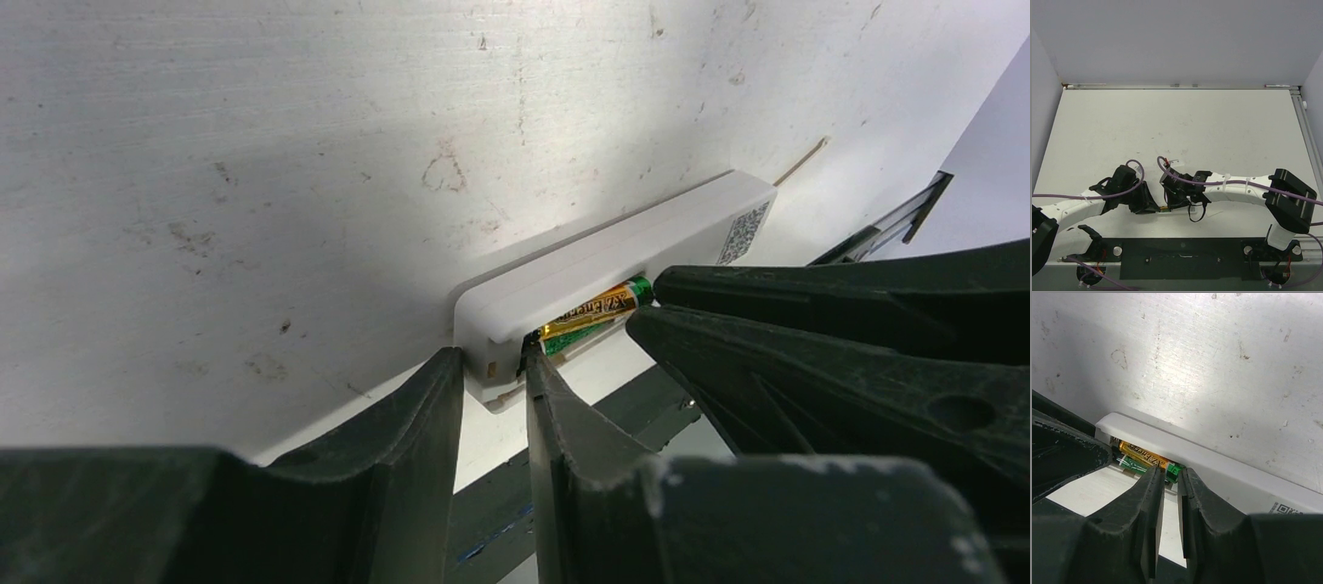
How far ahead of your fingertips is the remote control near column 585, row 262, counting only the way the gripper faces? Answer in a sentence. The along-axis distance from the fingertips to the remote control near column 585, row 262 works out to 1.1 inches.
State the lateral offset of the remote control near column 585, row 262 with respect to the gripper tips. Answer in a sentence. The TCP must translate sideways to align with the remote control near column 585, row 262, by 1.0 inches right.
